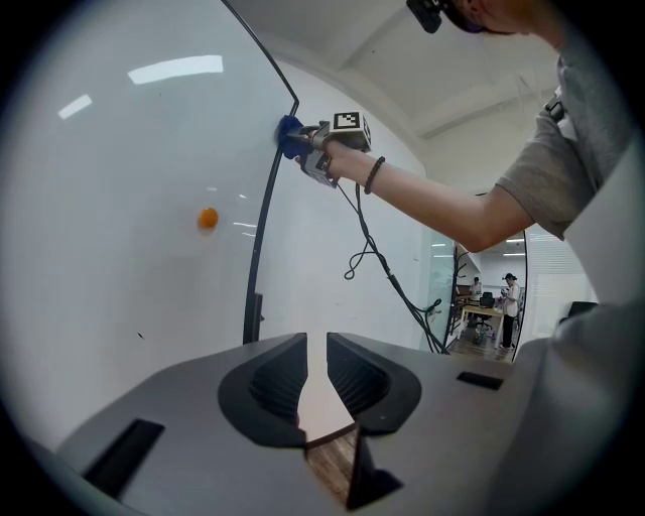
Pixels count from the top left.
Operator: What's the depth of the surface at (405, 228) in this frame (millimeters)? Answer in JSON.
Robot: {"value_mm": 1069}
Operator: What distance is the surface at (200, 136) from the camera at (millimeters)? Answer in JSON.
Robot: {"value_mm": 149}
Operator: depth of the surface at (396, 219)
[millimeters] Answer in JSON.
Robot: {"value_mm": 1006}
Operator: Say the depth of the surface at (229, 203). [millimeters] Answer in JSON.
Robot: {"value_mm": 227}
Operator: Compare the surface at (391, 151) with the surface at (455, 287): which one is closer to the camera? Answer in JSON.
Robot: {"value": "surface at (391, 151)"}
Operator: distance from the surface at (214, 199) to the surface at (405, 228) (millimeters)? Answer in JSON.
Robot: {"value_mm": 1198}
